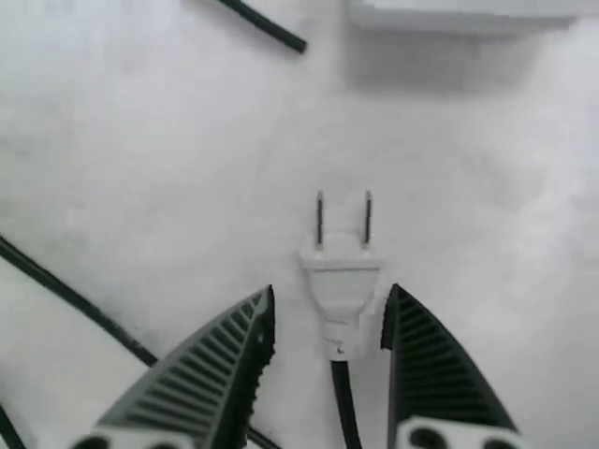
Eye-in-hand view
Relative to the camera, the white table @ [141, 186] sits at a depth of 5 in.
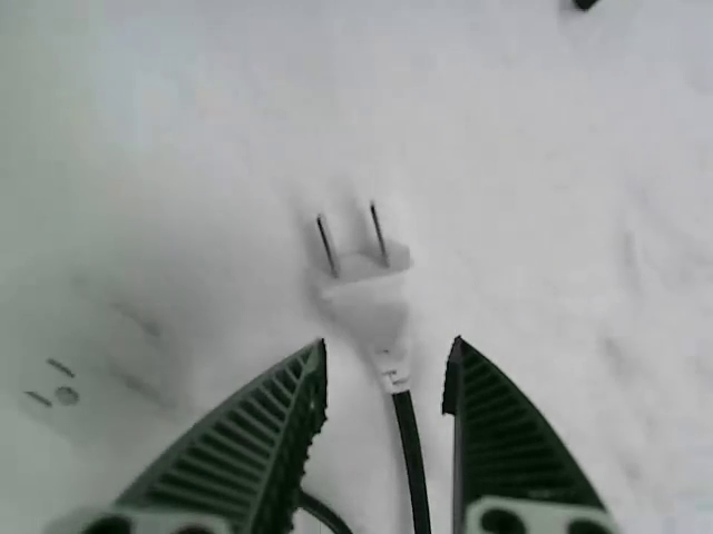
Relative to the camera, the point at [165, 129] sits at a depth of 4 in.
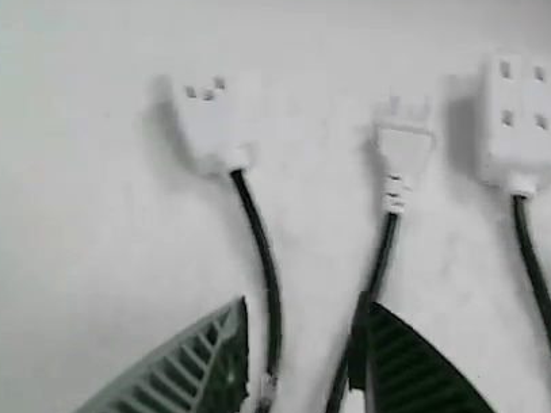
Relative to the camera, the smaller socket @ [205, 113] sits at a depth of 8 in.
